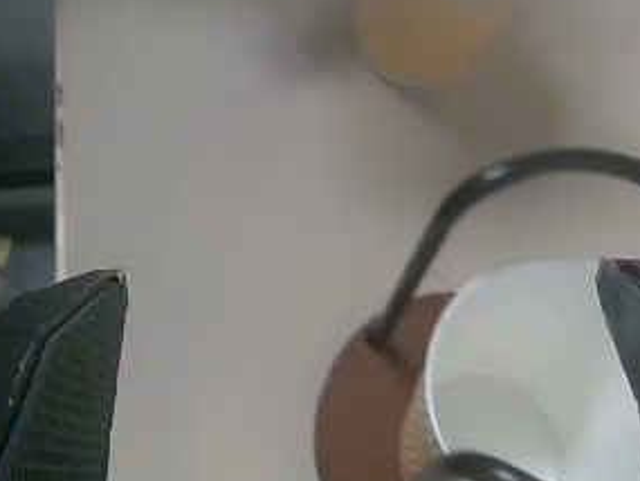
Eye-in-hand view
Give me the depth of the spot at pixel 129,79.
Its depth is about 35.2 centimetres.
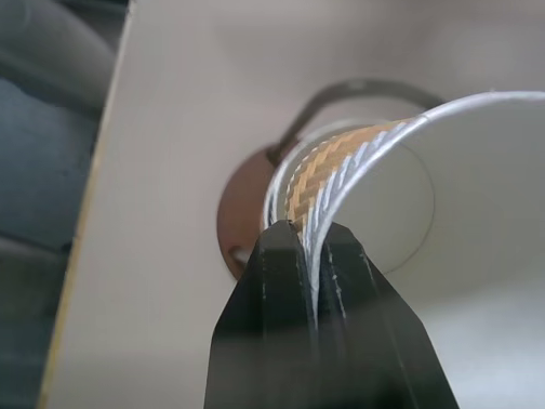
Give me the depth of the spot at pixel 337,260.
Its depth is about 7.2 centimetres.
